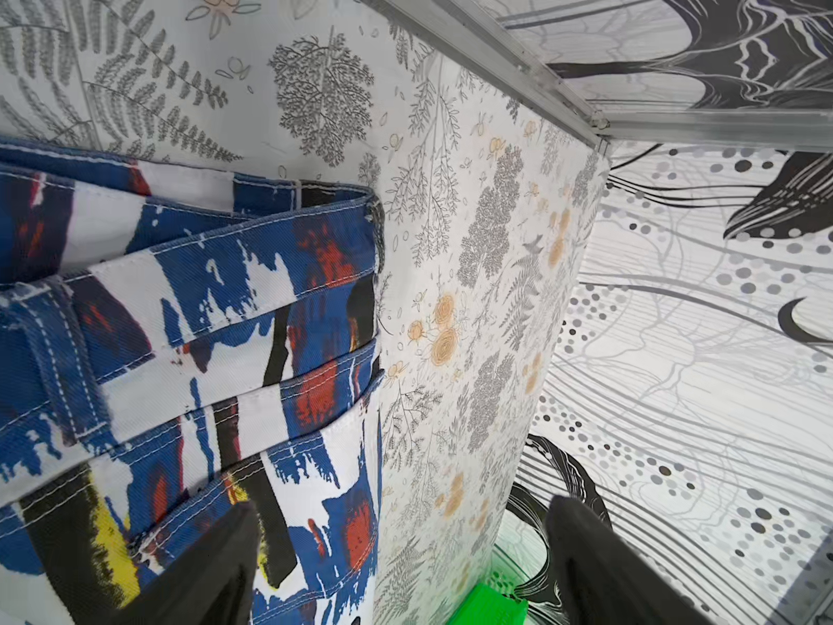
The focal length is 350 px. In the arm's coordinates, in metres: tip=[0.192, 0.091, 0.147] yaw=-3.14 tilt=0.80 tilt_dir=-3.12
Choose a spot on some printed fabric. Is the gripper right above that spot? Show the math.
Printed fabric: at (164, 351)
Going straight down, the gripper lands at: (233, 355)
Gap right in the picture ≈ -0.025 m
Gap up in the picture ≈ 0.012 m
Picture right, in the arm's axes = (cos(yaw), sin(yaw)) = (cos(-3.14), sin(-3.14)) = (-1.000, -0.002)
Picture up, in the arm's axes = (-sin(yaw), cos(yaw)) = (0.002, -1.000)
Move = gap right × picture right + gap up × picture up = -0.025 × (-1.000, -0.002) + 0.012 × (0.002, -1.000) = (0.025, -0.012) m
Goal = tip + move = (0.192, 0.091) + (0.025, -0.012) = (0.217, 0.079) m
Length of the move = √(0.025² + (-0.012)²) = 0.028 m
Lined up (within 0.02 m)? 0.028 ≥ 0.02, so no
